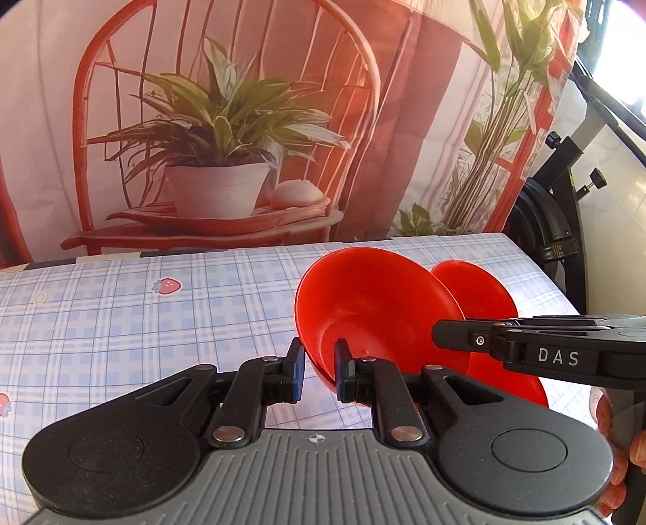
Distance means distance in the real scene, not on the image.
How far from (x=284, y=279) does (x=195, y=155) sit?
18.2 centimetres

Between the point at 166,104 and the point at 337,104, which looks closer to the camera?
the point at 166,104

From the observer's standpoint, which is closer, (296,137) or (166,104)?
(166,104)

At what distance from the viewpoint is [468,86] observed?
364 mm

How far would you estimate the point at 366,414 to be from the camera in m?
0.218

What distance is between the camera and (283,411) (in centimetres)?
20.8

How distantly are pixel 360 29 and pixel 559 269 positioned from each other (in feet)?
2.493

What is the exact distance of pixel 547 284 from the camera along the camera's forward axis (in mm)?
416

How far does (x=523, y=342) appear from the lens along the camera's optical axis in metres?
0.140

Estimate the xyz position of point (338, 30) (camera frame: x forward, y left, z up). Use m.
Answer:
(0.260, -0.023, 0.275)

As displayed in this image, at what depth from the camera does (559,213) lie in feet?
1.918

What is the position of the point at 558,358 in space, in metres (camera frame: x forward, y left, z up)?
(0.124, -0.133, -0.046)

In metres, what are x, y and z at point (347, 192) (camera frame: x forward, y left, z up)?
(0.460, -0.047, 0.129)

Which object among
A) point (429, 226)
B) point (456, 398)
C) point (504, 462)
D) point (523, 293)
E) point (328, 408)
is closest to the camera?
point (504, 462)

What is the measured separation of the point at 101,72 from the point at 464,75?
47.8cm

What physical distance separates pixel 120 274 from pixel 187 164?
0.150 m

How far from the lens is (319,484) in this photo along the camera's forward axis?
1.80 inches

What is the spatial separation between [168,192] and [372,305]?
0.289 metres

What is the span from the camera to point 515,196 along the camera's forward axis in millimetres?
604

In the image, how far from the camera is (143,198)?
1.089 ft

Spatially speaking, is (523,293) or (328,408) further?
(523,293)

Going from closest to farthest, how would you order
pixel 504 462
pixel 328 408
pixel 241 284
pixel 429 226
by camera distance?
pixel 504 462 → pixel 328 408 → pixel 241 284 → pixel 429 226

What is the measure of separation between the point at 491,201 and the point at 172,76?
0.632 metres
